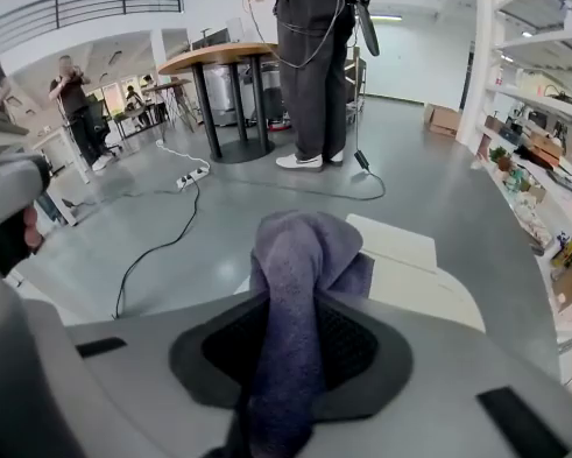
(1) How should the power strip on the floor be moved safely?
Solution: Unplug it first if you can, then lift it by its casing rather than pulling on the cables.
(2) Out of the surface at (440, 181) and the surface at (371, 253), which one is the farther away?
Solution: The surface at (440, 181)
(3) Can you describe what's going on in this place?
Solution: This is a bright indoor workspace with a grey floor, a wooden-topped table, and shelves full of items along the right side. Someone in dark trousers and white shoes stands near the table, while other people are in the background on the left. A soft cloth is in the foreground, and cables run across the floor.
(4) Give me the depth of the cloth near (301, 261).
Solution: ~10.5 cm
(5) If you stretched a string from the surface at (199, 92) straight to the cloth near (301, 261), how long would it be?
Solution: ~138.2 cm
